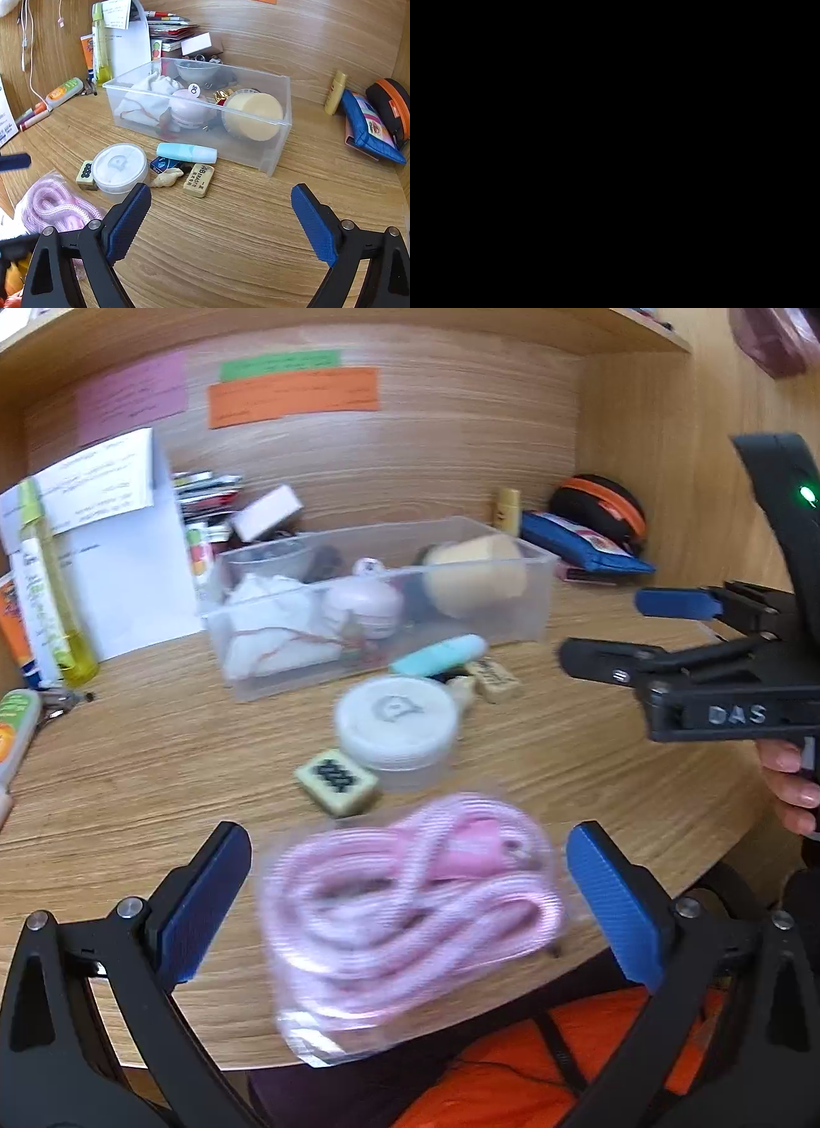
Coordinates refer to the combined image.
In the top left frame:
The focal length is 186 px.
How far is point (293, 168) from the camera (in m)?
0.230
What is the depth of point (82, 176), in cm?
16.5
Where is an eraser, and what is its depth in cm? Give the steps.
Position in the image: (199, 180)
Edges: (188, 175), (209, 184)
Size in the image = √((209 - 188)² + (184 - 175)²) = 23 px
True size ≈ 2.5 cm
Distance = focal length × true size / size in the image = 186 × 2.5 / 23 = 20.2 cm
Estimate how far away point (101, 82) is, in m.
0.387
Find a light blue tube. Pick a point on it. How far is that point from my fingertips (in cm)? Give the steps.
Where the fingertips would meet: pixel (221, 187), depth ≈ 12.9 cm
Light blue tube: pixel (187, 153), depth ≈ 20.9 cm
Forward = object depth - fingertip depth = 20.9 - 12.9 = 8.0 cm
Right of the fingertips ≈ -3.8 cm
Down from the fingertips ≈ -1.6 cm
Distance = √(forward² + right² + down²) = √(8.0² + (-3.8)² + (-1.6)²) = 9.0 cm
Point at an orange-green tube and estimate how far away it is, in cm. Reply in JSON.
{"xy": [64, 90], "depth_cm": 31.6}
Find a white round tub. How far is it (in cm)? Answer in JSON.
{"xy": [119, 168], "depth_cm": 16.9}
